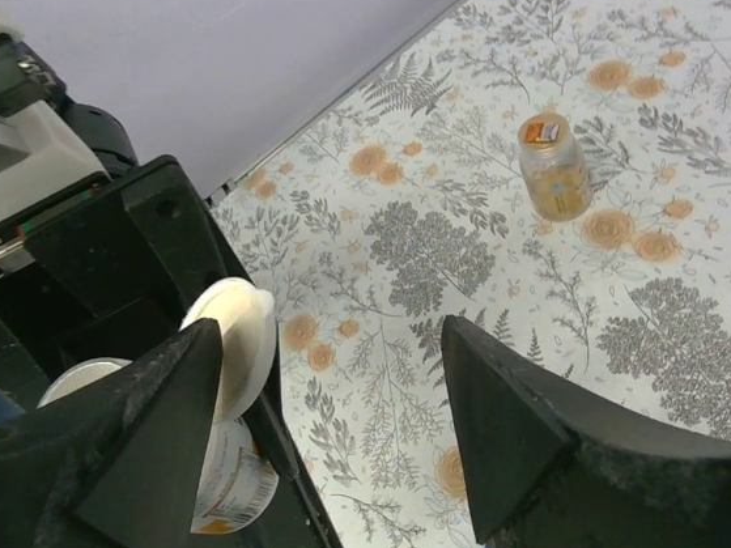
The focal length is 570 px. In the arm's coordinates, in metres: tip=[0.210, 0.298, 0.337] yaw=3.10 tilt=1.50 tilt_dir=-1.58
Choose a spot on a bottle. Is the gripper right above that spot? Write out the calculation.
Bottle: pixel (553, 161)
Where the gripper would land: (558, 529)
Error right in the picture ≈ 0.066 m
Error up in the picture ≈ 0.249 m
Picture right, in the arm's axes = (cos(yaw), sin(yaw)) = (cos(3.10), sin(3.10)) = (-0.999, 0.042)
Picture up, in the arm's axes = (-sin(yaw), cos(yaw)) = (-0.042, -0.999)
Move = error right × picture right + error up × picture up = 0.066 × (-0.999, 0.042) + 0.249 × (-0.042, -0.999) = (-0.076, -0.246) m
New position = tip + move = (0.210, 0.298) + (-0.076, -0.246) = (0.134, 0.052) m
Length of the move = √((-0.076)² + (-0.246)²) = 0.257 m
Lined up (within 0.02 m)? 0.257 ≥ 0.02, so no
